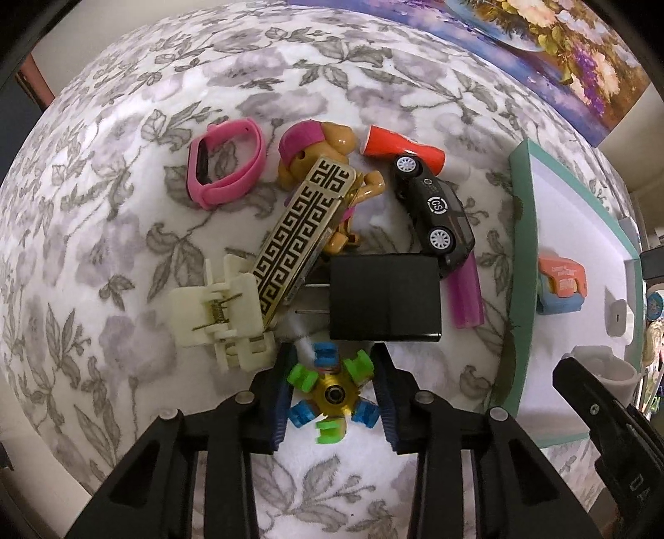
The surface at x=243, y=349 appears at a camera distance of 96 mm.
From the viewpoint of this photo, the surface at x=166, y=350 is 121 mm away.
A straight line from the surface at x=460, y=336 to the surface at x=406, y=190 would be 90 mm long.
